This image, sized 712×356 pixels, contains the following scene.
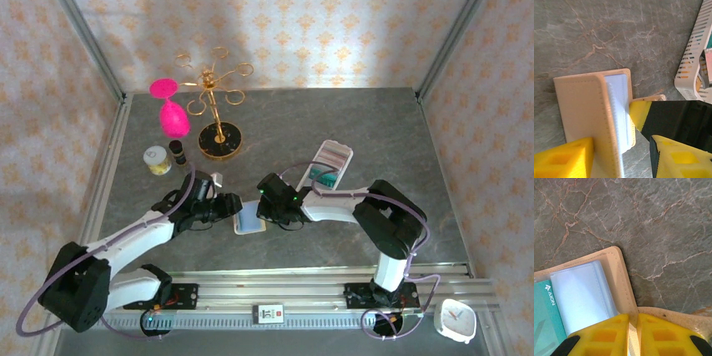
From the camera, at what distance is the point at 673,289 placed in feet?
0.26

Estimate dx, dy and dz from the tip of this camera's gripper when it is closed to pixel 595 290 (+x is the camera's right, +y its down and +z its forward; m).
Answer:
(-0.027, -0.017, 0.012)

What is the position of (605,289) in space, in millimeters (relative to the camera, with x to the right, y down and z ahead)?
(-12, 15, 100)

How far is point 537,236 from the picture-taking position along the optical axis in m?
0.14

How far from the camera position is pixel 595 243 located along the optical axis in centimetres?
10.2

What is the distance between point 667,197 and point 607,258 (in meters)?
0.05

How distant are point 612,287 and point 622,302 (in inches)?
0.48

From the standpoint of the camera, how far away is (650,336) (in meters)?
0.06

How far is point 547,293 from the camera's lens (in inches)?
5.17

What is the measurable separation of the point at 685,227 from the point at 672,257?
0.02 meters

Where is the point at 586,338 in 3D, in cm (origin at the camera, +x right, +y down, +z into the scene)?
(-1.6, 3.1, 6.4)

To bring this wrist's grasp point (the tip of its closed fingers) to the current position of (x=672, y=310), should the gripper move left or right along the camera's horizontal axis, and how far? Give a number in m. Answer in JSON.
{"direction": "right", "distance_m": 0.021}

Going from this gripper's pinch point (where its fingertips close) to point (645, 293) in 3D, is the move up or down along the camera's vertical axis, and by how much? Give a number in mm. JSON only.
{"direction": "up", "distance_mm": 18}

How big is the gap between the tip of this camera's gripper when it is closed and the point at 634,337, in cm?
1.3

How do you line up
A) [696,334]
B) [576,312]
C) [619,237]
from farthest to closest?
[576,312], [619,237], [696,334]

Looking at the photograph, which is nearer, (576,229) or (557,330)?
(576,229)

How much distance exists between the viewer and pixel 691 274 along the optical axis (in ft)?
0.23

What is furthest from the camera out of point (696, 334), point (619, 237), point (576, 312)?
point (576, 312)

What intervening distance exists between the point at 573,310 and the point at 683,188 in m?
0.12

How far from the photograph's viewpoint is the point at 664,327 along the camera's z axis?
0.231 feet

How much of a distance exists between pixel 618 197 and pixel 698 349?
8.5cm

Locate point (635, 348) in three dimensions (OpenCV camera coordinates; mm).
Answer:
(8, 55, 98)

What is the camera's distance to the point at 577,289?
115 millimetres

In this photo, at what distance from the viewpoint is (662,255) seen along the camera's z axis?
7.8 cm
